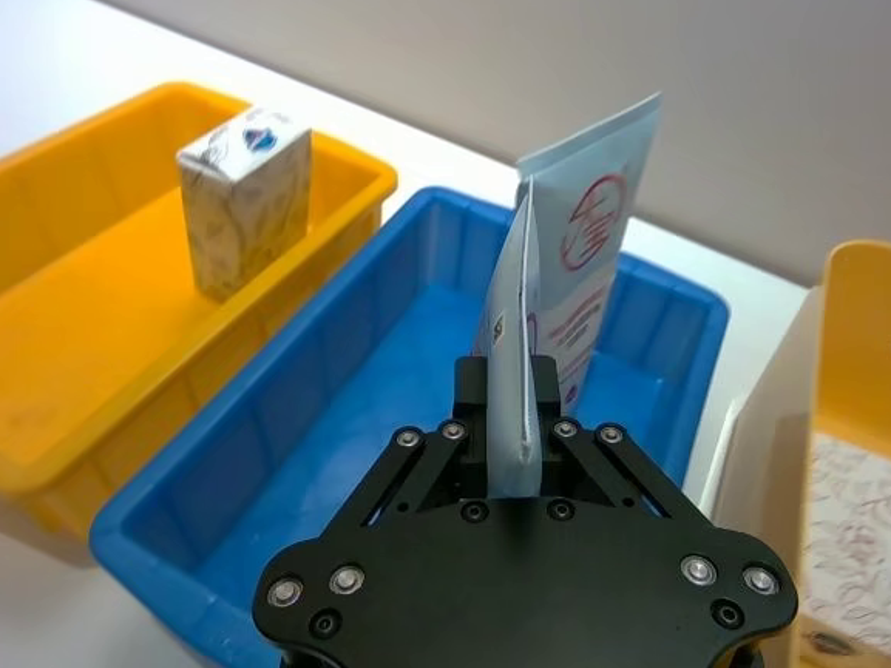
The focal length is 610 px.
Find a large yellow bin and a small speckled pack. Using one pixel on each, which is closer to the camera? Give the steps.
Large yellow bin: pixel (105, 349), depth: about 31.5 cm
Small speckled pack: pixel (243, 172), depth: about 26.5 cm
Comparison: 26.5 < 31.5
Answer: small speckled pack
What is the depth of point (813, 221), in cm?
40.7
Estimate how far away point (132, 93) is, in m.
0.48
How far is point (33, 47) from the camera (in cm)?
50.7
